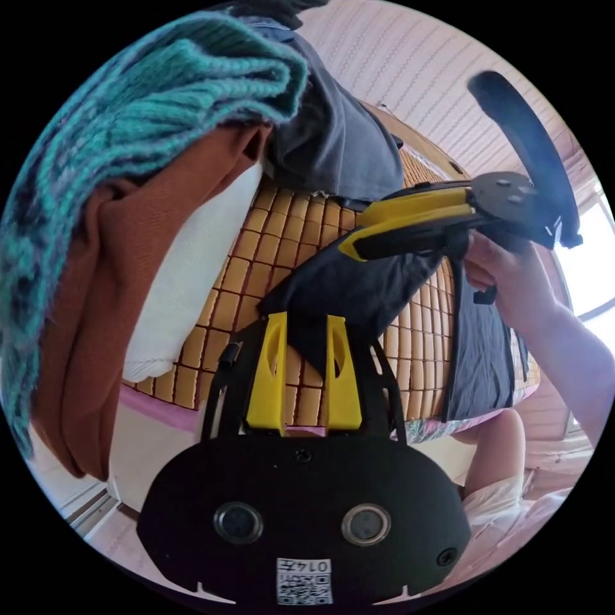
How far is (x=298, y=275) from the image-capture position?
0.179 metres

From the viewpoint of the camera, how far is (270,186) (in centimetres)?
20.7
